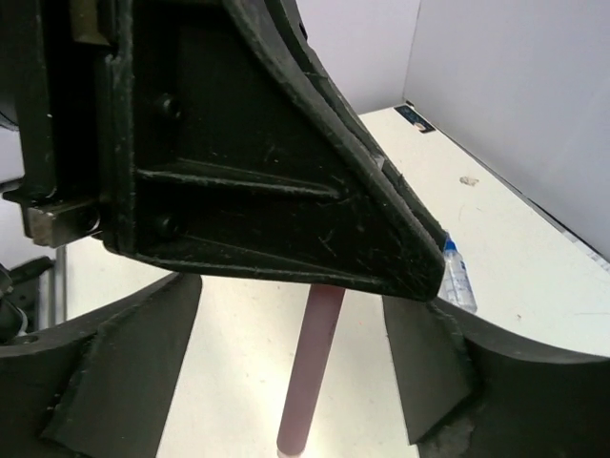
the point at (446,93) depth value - 73.8 cm
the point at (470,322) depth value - 9.2 cm
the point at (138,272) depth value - 52.2 cm
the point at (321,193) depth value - 8.7 cm
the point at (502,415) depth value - 6.3 cm
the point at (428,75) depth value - 76.8 cm
